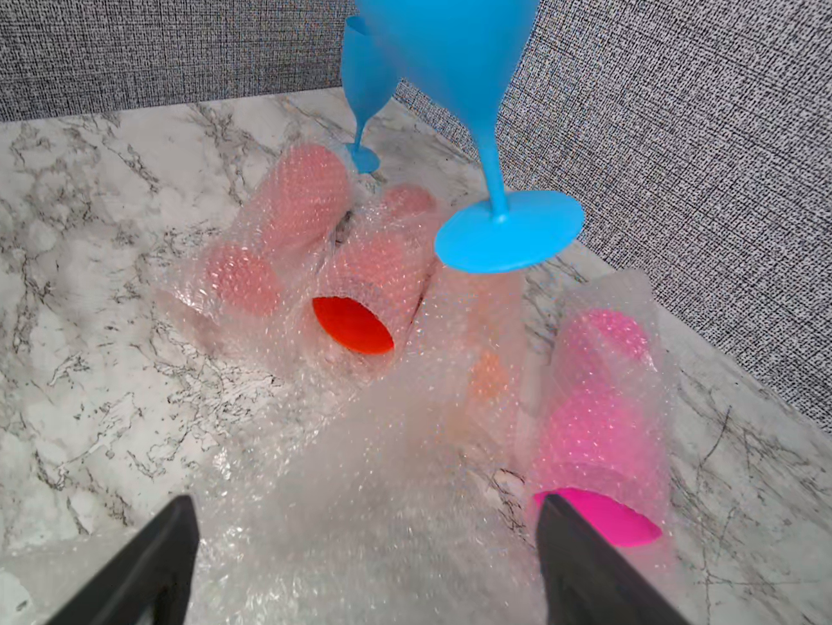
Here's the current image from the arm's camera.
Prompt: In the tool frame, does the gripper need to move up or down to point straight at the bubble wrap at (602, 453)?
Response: down

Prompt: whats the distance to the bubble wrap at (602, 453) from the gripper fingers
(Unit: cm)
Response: about 26.7 centimeters

